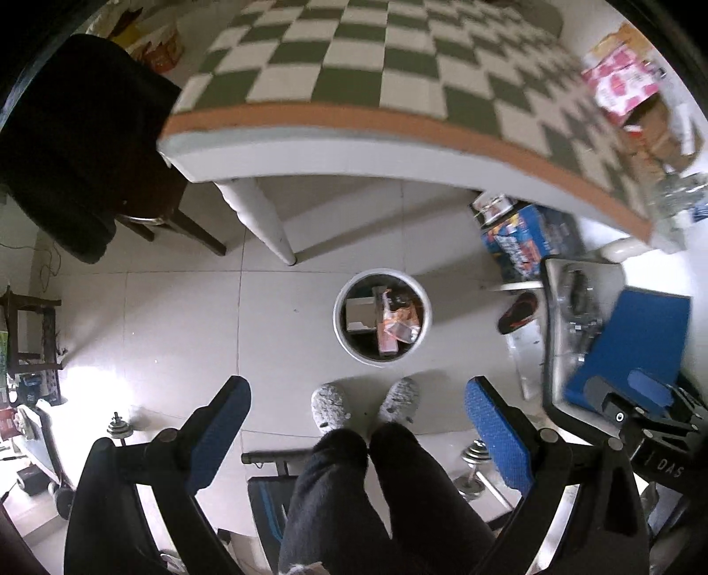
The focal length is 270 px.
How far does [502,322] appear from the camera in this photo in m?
0.942

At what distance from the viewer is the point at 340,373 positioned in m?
0.889

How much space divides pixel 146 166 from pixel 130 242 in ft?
1.890

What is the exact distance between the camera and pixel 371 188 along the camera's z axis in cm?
96.4

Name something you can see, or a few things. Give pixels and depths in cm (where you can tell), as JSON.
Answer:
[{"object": "green-and-white checked cloth", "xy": [380, 66]}, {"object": "round white trash bin", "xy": [343, 343], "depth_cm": 64.1}, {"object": "dark chair", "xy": [75, 146]}, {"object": "sandal", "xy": [517, 312], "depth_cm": 94.1}]

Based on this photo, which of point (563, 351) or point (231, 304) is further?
point (231, 304)

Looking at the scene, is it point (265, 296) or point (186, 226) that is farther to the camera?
point (265, 296)

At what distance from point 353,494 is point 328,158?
0.561 meters

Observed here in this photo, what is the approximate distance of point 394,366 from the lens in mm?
905

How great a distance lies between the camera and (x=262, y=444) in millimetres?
841

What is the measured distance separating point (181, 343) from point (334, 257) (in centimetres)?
65.9

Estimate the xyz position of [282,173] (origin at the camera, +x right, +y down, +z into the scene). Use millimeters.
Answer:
(-88, -157, 295)

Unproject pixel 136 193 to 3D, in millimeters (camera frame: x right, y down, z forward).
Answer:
(-581, -291, 498)

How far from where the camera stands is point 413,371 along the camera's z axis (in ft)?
2.980

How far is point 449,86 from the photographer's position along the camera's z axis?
0.234 meters

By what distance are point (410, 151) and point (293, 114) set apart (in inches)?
4.92

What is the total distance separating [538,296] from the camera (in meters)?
0.971

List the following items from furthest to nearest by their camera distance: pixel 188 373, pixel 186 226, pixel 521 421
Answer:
1. pixel 188 373
2. pixel 186 226
3. pixel 521 421
